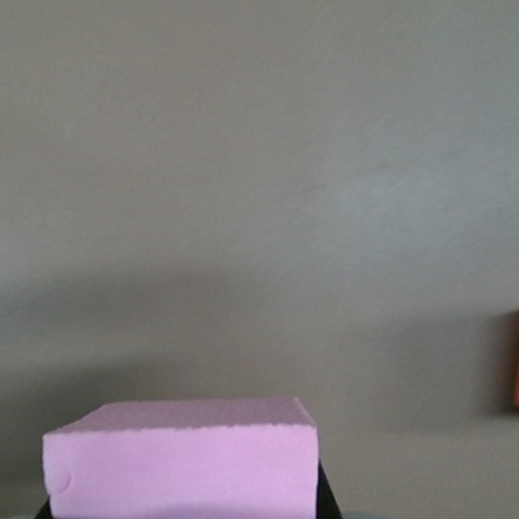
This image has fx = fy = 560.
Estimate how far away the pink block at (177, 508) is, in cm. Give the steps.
True span ~ 5.8 cm
Endpoints: (52, 508), (314, 508)
Span in the image = 314 - 52 = 262 px
Depth = focal length * true span / span in the image = 560 * 5.8 / 262 = 12.4 cm
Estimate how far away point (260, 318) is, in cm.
33.7
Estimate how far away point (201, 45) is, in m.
0.33
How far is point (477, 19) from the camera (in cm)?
32.9
